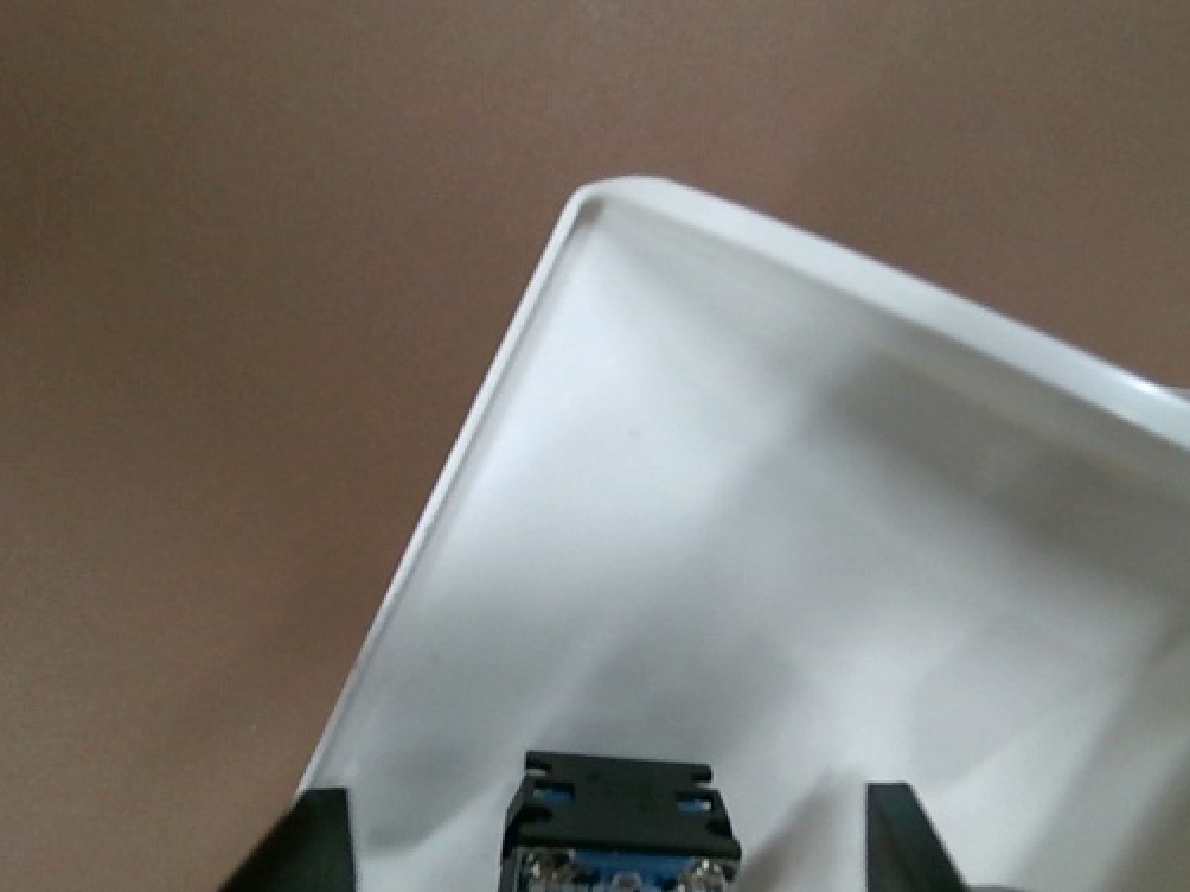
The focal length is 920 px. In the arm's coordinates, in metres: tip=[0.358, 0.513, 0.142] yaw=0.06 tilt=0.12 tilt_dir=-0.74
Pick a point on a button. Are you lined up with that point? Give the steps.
Button: pixel (617, 888)
Going straight down, the gripper lands at: (611, 807)
Gap right in the image ≈ 0.000 m
Gap up in the image ≈ 0.000 m
Image right, in the arm's axes = (cos(yaw), sin(yaw)) = (cos(0.06), sin(0.06)) = (0.998, 0.060)
Image up, in the arm's axes = (-sin(yaw), cos(yaw)) = (-0.060, 0.998)
Move = gap right × image right + gap up × image up = 0.000 × (0.998, 0.060) + 0.000 × (-0.060, 0.998) = (0.000, 0.000) m
Goal = tip + move = (0.358, 0.513) + (0.000, 0.000) = (0.358, 0.513) m
Length of the move = √(0.000² + 0.000²) = 0.000 m
Lined up (within 0.02 m)? 0.000 < 0.02, so yes
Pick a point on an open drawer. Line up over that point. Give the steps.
Open drawer: pixel (856, 589)
Going straight down, the gripper lands at: (611, 807)
Gap right in the image ≈ 0.044 m
Gap up in the image ≈ 0.037 m
Image right, in the arm's axes = (cos(yaw), sin(yaw)) = (cos(0.06), sin(0.06)) = (0.998, 0.060)
Image up, in the arm's axes = (-sin(yaw), cos(yaw)) = (-0.060, 0.998)
Move = gap right × image right + gap up × image up = 0.044 × (0.998, 0.060) + 0.037 × (-0.060, 0.998) = (0.042, 0.040) m
Goal = tip + move = (0.358, 0.513) + (0.042, 0.040) = (0.400, 0.553) m
Length of the move = √(0.042² + 0.040²) = 0.058 m
Lined up already (within 0.02 m)? 0.058 ≥ 0.02, so no
